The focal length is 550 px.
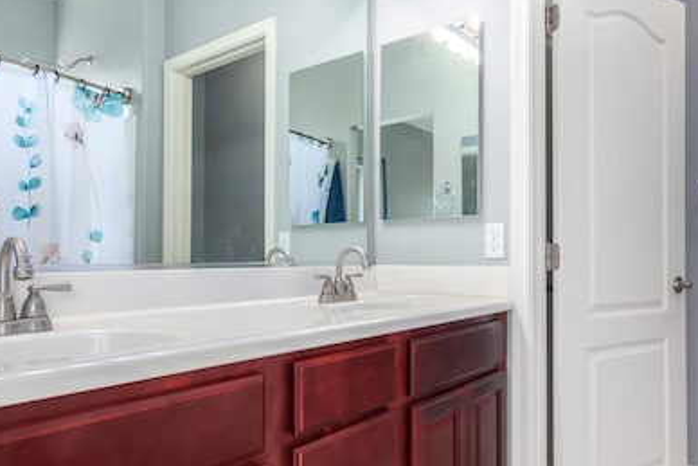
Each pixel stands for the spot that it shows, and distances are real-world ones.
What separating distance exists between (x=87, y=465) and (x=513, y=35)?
1590mm

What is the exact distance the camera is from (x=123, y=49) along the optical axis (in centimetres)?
137

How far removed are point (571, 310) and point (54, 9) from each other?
1606mm

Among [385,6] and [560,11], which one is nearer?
[560,11]

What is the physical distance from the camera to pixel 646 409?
6.25ft

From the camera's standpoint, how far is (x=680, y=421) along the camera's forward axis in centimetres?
203

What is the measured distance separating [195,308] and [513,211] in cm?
97

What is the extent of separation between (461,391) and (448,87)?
3.37ft

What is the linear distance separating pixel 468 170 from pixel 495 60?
1.18 feet

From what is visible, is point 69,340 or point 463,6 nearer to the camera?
point 69,340

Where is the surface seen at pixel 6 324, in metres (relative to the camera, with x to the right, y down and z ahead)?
(-0.62, 0.17, 1.02)

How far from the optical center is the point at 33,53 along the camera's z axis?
1.23m

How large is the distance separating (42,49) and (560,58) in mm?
1435

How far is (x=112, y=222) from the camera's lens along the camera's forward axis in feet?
4.43

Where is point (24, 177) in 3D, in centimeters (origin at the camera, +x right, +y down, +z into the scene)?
(-70, -12, 121)

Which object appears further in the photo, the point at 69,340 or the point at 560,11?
the point at 560,11

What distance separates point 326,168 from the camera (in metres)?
1.95

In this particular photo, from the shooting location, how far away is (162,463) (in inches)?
29.7

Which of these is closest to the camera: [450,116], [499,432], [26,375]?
[26,375]

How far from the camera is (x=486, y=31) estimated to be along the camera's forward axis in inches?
70.8

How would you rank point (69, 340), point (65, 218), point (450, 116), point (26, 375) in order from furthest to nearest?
1. point (450, 116)
2. point (65, 218)
3. point (69, 340)
4. point (26, 375)

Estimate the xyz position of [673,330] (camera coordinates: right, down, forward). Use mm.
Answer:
(1205, 361, 1995)

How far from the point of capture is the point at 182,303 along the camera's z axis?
4.71 ft
